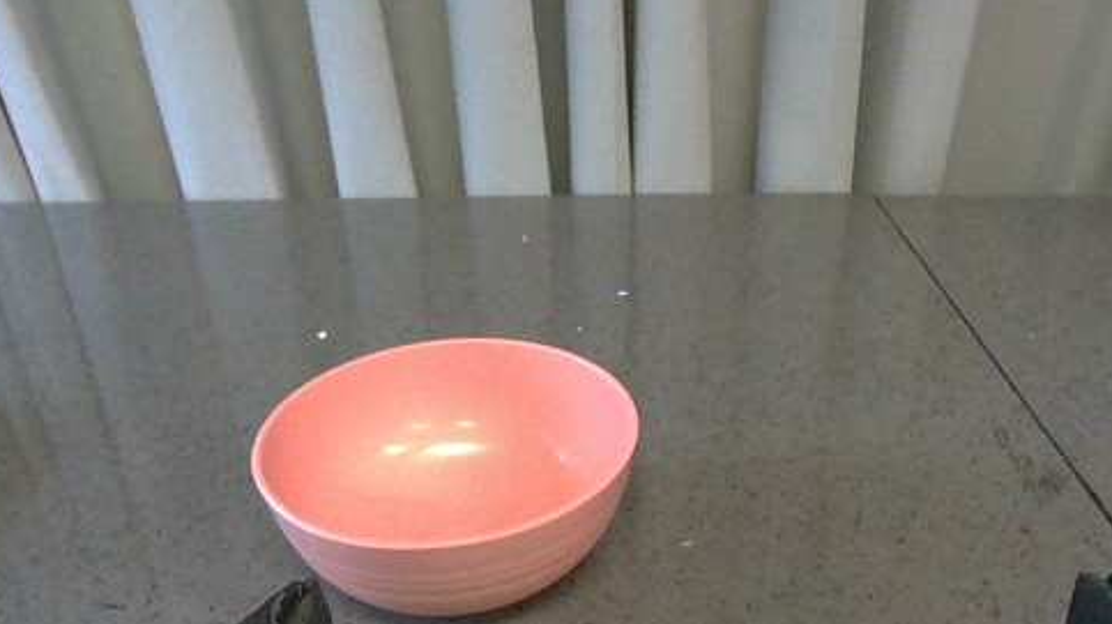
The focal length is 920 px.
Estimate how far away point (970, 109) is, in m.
0.707
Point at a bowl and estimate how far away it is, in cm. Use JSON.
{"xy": [440, 475], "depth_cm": 38.6}
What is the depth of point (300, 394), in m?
0.350
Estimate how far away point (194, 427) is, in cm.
43.7
